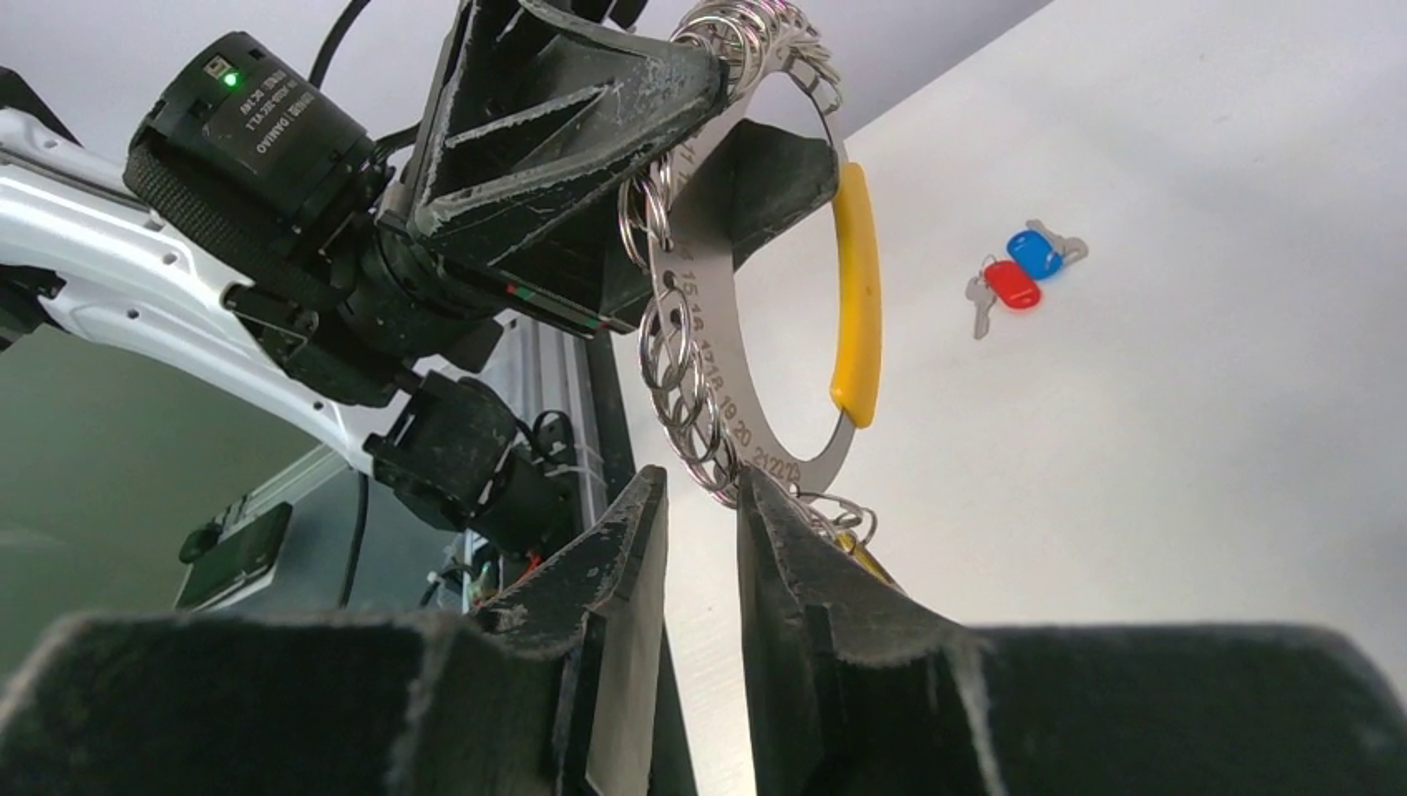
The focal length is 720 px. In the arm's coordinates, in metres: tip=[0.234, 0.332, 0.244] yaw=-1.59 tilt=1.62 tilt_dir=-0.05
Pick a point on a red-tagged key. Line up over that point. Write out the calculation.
Red-tagged key: at (1012, 286)
Going straight down, the gripper lands at: (700, 480)
Gap right in the image ~ 0.079 m
Gap up in the image ~ 0.262 m
Image right, in the arm's axes = (cos(yaw), sin(yaw)) = (cos(-1.59), sin(-1.59)) = (-0.019, -1.000)
Image up, in the arm's axes = (-sin(yaw), cos(yaw)) = (1.000, -0.019)
Move = gap right * image right + gap up * image up = 0.079 * (-0.019, -1.000) + 0.262 * (1.000, -0.019) = (0.260, -0.084) m
New position = tip + move = (0.234, 0.332) + (0.260, -0.084) = (0.494, 0.248) m
Distance to move = sqrt(0.260**2 + (-0.084)**2) = 0.273 m
Lined up before moving (within 0.02 m)? 0.273 >= 0.02, so no
